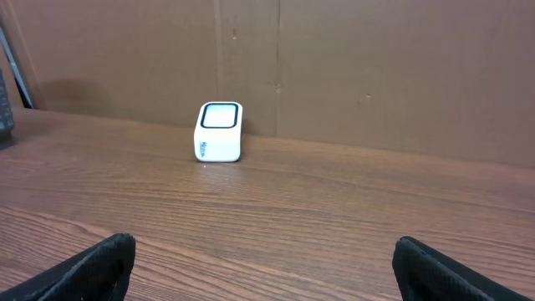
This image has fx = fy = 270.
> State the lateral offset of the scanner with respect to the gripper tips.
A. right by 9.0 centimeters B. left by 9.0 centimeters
B
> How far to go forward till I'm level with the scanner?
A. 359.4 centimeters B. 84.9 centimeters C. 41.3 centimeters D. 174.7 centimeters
C
